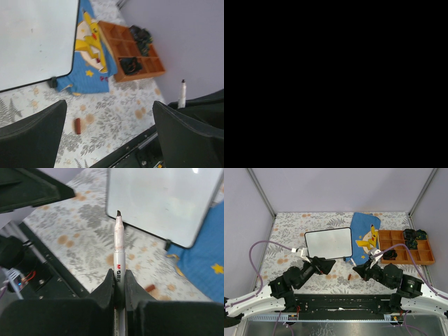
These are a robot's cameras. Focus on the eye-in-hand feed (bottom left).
the white marker @ (x=118, y=237) camera depth (inches) = 5
camera-to-pixel (x=45, y=188) distance (inches) = 6
pixel (x=23, y=210) camera depth (inches) = 28
pixel (x=86, y=192) range from camera (inches) = 25
distant one of pixel (x=181, y=305), pixel (x=94, y=283) = pixel (x=94, y=283)
camera range to pixel (x=137, y=196) (inches) = 16
